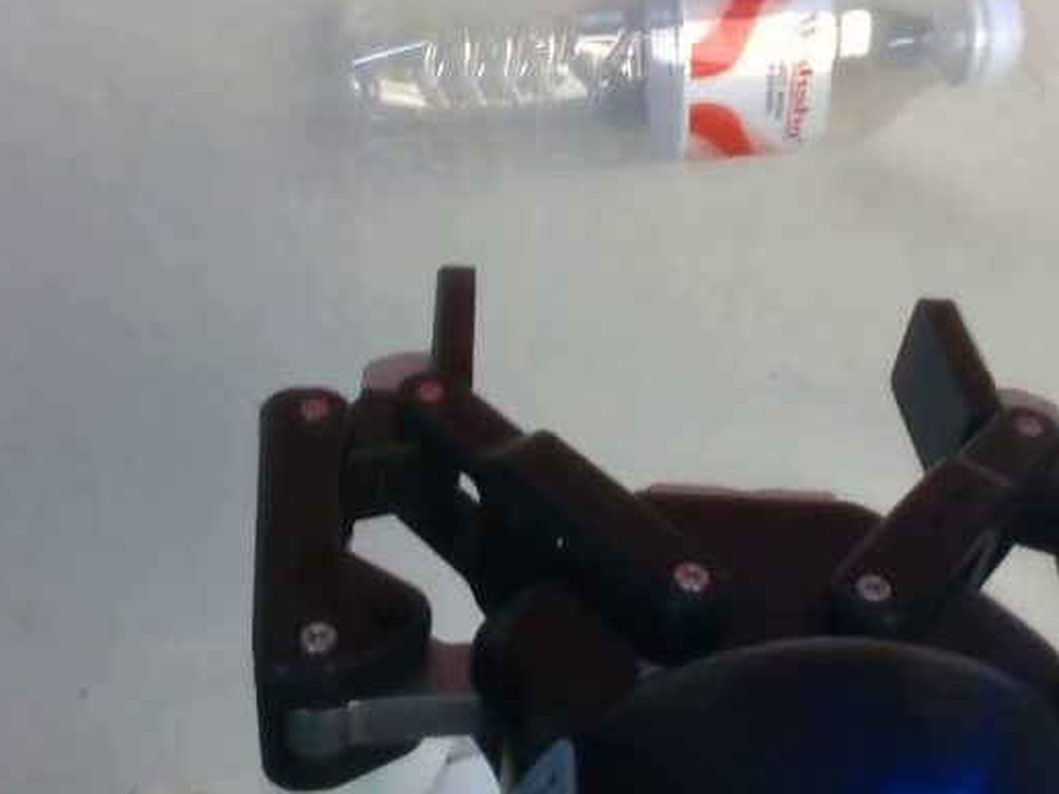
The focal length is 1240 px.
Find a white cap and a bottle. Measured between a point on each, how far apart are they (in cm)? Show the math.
White cap: pixel (994, 64), depth ≈ 42.6 cm
Bottle: pixel (524, 74), depth ≈ 41.1 cm
Offset across the image ≈ 15.9 cm
Depth offset = 42.6 - 41.1 = 1.5 cm
Total distance = √(offset across the image² + depth offset²) = √(15.9² + 1.5²) = 16.0 cm
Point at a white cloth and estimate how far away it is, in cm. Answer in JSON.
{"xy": [128, 243], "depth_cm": 48.2}
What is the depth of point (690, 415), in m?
0.571
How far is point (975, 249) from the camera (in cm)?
52.9
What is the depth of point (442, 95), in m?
0.417
